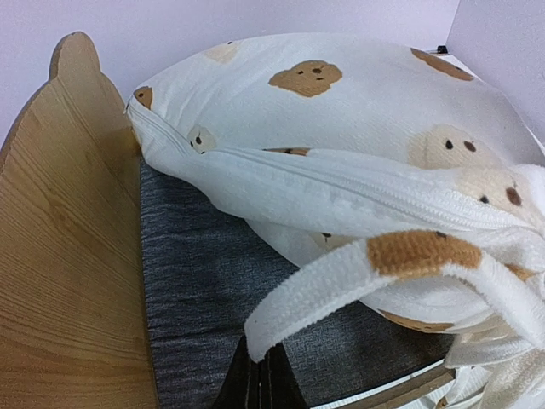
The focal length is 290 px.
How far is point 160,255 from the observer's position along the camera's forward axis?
27.2cm

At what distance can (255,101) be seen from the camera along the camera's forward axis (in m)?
0.159

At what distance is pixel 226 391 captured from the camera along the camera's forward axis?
0.201 feet

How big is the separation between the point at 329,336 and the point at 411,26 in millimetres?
691

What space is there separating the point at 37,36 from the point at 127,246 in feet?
1.228

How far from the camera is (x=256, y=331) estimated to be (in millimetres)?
73

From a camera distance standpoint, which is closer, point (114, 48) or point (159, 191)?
point (159, 191)

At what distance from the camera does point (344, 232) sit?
3.69 inches

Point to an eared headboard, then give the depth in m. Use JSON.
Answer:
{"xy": [60, 256], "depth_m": 0.143}

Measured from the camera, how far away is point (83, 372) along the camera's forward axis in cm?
12.6

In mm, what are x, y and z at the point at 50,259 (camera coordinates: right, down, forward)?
(-123, 34, 133)

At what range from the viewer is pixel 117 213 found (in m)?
0.247

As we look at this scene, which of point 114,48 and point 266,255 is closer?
point 266,255

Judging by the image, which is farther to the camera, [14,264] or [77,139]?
[77,139]

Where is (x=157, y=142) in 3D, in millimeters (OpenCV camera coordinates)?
(-77, -41, 197)

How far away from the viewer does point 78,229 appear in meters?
0.173

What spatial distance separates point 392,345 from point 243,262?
0.540ft

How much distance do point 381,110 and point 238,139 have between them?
7.7 cm
